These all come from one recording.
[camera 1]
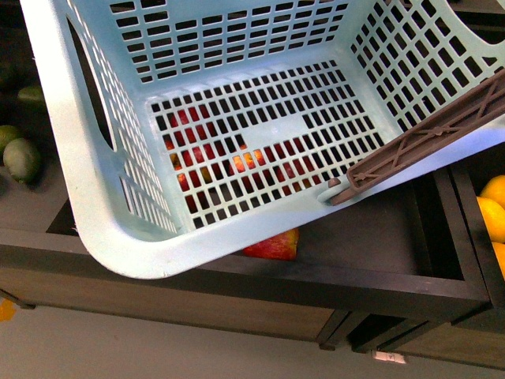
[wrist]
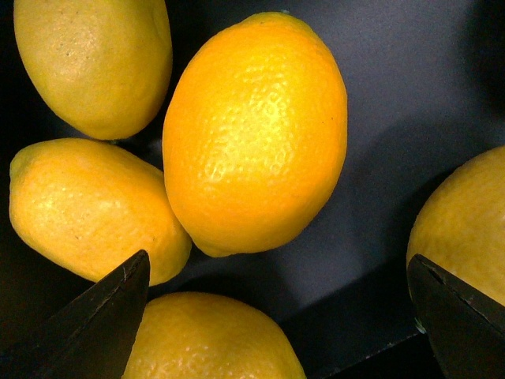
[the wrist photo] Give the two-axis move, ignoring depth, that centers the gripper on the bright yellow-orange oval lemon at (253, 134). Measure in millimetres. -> 8 mm left, then 40 mm up
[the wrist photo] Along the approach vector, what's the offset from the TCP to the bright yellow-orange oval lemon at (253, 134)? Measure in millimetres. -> approx. 8 mm
